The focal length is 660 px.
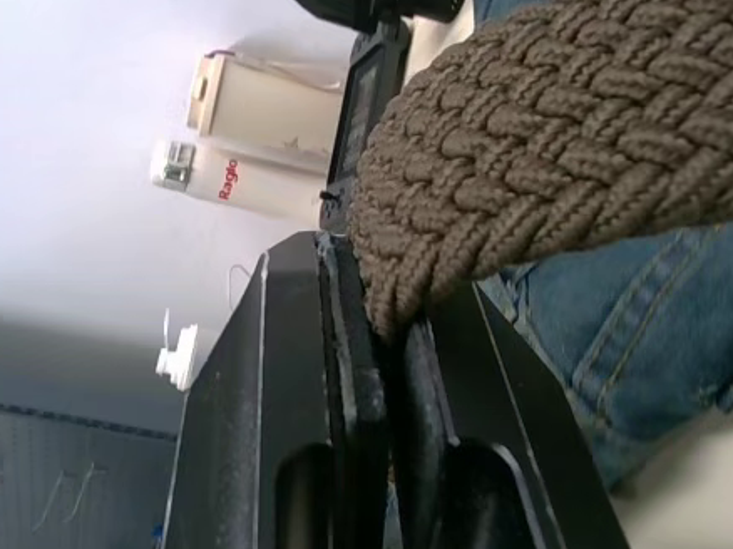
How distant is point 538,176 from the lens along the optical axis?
0.209 feet

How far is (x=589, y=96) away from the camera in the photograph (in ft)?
0.211

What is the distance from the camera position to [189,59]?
705mm

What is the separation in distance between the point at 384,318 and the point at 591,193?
24mm

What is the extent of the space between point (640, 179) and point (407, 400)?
0.100 ft

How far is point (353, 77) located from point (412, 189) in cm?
62.1

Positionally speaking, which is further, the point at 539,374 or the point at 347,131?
the point at 347,131

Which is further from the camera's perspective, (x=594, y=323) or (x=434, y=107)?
(x=594, y=323)

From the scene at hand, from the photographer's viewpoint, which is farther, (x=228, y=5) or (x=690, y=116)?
(x=228, y=5)

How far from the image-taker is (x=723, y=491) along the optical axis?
17.1cm

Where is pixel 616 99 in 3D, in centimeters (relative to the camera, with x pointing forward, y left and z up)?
(6.4, -2.4, 1.7)

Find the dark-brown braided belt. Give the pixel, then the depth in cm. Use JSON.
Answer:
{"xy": [591, 156], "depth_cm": 6.3}

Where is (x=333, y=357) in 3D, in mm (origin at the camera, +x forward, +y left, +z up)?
(65, 3, -8)

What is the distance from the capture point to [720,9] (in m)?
0.064

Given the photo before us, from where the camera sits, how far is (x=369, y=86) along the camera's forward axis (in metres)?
0.620

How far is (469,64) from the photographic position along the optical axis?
70 millimetres

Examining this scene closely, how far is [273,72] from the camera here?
679 mm

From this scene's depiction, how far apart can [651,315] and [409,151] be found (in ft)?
0.498
